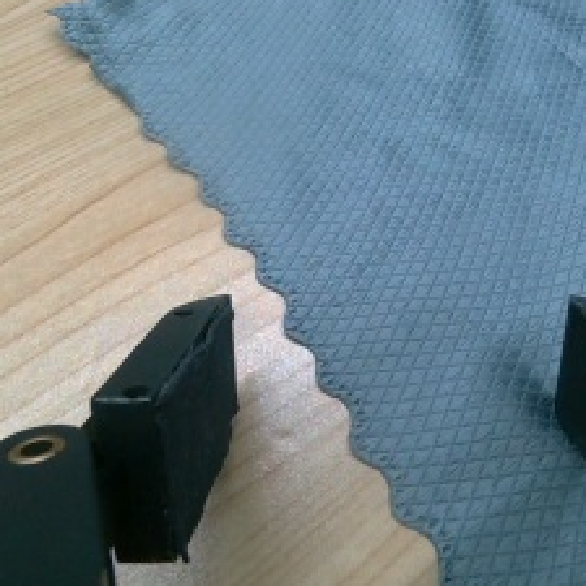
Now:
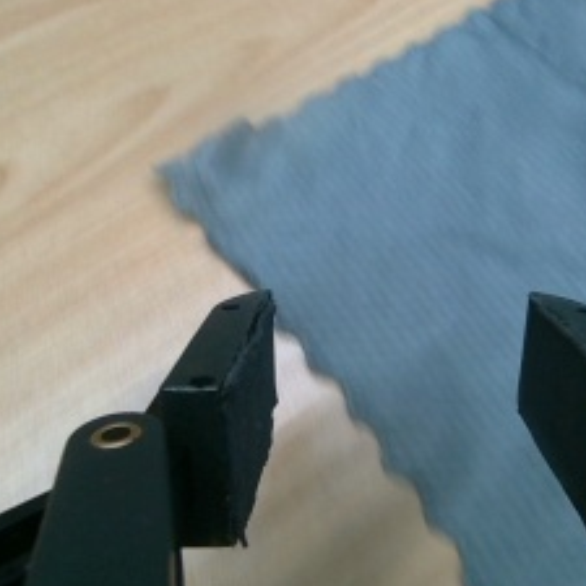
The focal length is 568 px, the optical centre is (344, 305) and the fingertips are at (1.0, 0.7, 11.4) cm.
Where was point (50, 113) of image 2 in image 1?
out of view
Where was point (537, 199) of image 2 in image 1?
[410, 40]
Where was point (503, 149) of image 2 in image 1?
[381, 1]
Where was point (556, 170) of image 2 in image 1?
[429, 16]
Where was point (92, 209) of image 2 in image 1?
out of view
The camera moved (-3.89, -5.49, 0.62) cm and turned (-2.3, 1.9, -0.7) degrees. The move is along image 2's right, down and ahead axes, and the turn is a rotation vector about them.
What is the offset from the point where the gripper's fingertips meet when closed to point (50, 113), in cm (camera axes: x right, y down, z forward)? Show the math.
Match in image 1: out of view, so can't triangulate
Depth ~ 16.3 cm
Right of the camera = (x - centre x) * depth / focal length = (50 - 344) * 16.3 / 568 = -8.4 cm
Down from the camera = (y - centre y) * depth / focal length = (113 - 305) * 16.3 / 568 = -5.5 cm
Offset = (right, down, depth) - fingertips = (-8.4, -5.5, 16.3) - (1.0, 0.7, 11.4) = (-9.4, -6.2, 4.9) cm
Between the fingers? no
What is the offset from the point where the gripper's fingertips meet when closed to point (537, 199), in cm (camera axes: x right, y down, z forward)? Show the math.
Match in image 1: (410, 40)
Lens distortion: small
Corrected for the turn = (410, 40) rotated by (2.3, -1.9, 0.7) degrees = (396, 13)
Parallax in y = 13 - 199 = -186 px
Pixels from centre = 13 - 305 = -292 px
Depth = (focal length * move down - pixels from centre * move ahead) / parallax = (568 * (-5.49) - (-292) * 0.62) / (-186) = (-3118.32 - (-181.04)) / (-186) = -2937.28 / (-186) = 15.8 cm
Right of the camera = (x - centre x) * depth / focal length = (537 - 344) * 15.8 / 568 = 5.4 cm
Down from the camera = (y - centre y) * depth / focal length = (199 - 305) * 15.8 / 568 = -2.9 cm
Offset = (right, down, depth) - fingertips = (5.4, -2.9, 15.8) - (1.0, 0.7, 11.4) = (4.4, -3.6, 4.4) cm
Between the fingers? no
